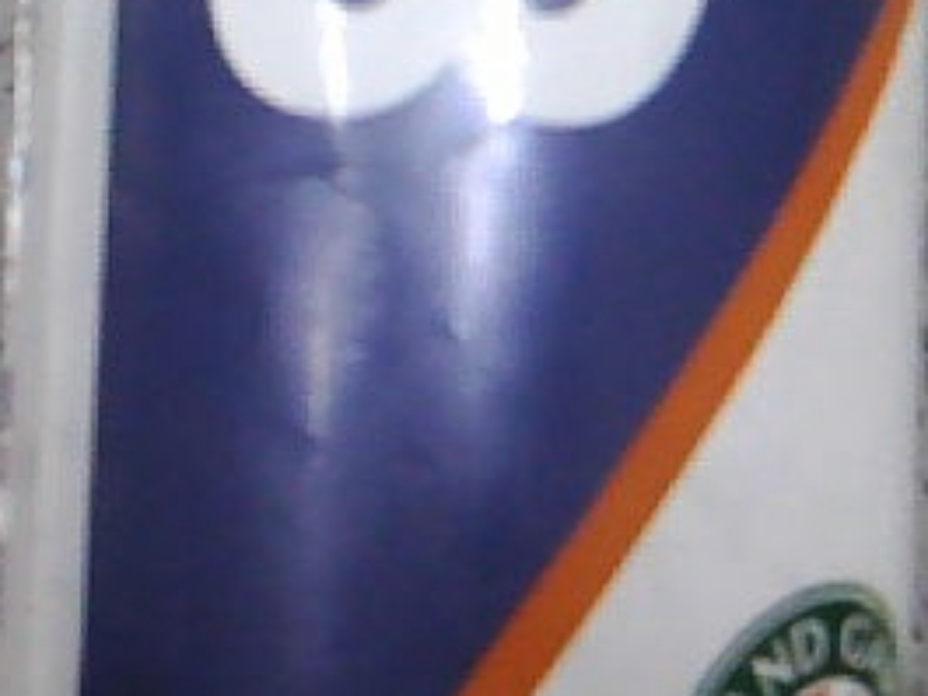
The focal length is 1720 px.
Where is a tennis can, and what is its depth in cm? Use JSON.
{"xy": [446, 662], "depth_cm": 9.7}
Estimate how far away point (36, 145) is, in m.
0.113
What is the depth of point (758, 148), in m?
0.102
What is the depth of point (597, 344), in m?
0.098
